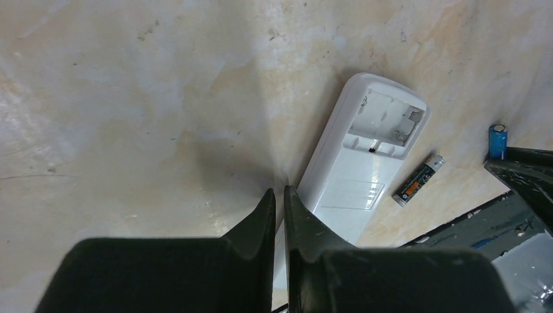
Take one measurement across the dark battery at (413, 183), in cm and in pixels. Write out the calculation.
True span: about 4.2 cm
Edge pixels: (397, 202), (439, 156)
Span in the image = sqrt((439 - 397)^2 + (202 - 156)^2) = 62 px
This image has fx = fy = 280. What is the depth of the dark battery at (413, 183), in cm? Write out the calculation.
Depth = focal length * true span / span in the image = 280 * 4.2 / 62 = 19.0 cm
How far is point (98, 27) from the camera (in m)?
0.09
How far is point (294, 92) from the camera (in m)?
0.13
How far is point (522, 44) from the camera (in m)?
0.18
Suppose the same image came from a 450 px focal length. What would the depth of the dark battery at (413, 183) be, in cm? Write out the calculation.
Depth = focal length * true span / span in the image = 450 * 4.2 / 62 = 30.5 cm
